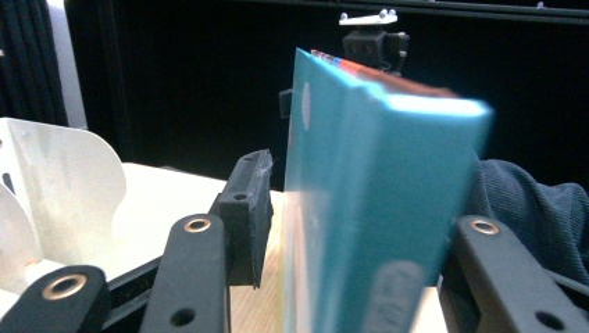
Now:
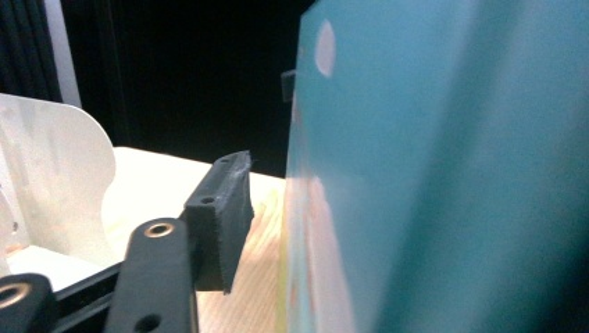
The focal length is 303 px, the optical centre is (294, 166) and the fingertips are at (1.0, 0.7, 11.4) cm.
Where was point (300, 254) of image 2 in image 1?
[294, 265]
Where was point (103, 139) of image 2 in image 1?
[114, 159]
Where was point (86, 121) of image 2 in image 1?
[98, 143]
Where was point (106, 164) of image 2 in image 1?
[116, 182]
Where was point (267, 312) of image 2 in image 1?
[267, 322]
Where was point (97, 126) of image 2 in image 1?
[108, 148]
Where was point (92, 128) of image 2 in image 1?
[103, 149]
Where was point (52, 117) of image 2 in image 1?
[66, 140]
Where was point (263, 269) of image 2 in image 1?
[263, 282]
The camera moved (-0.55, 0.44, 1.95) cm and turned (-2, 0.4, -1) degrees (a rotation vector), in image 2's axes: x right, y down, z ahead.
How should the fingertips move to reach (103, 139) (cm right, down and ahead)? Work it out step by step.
Same point in image 1: (114, 159)
Lens distortion: small
With the camera's turn undone = (114, 159) rotated by (2, -0.4, 1) degrees = (111, 145)
Parallax in x = 111 - 103 = 8 px, too small to triangulate
Estimated depth ≈ 25.0 cm
Right of the camera ≈ -15.9 cm
Down from the camera ≈ -2.3 cm
From the fingertips = (right, down, depth) - fingertips = (-15.9, -2.3, 25.0) - (1.0, 0.7, 11.4) = (-16.9, -3.0, 13.6) cm
Between the fingers? no
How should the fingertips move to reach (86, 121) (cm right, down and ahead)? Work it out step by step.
Same point in image 1: (98, 143)
Lens distortion: small
With the camera's turn undone = (98, 143) rotated by (2, -0.4, 1) degrees = (95, 129)
Parallax in x = 95 - 86 = 9 px, too small to triangulate
Estimated depth ≈ 24.8 cm
Right of the camera ≈ -17.2 cm
Down from the camera ≈ -3.8 cm
From the fingertips = (right, down, depth) - fingertips = (-17.2, -3.8, 24.8) - (1.0, 0.7, 11.4) = (-18.2, -4.5, 13.4) cm
Between the fingers? no
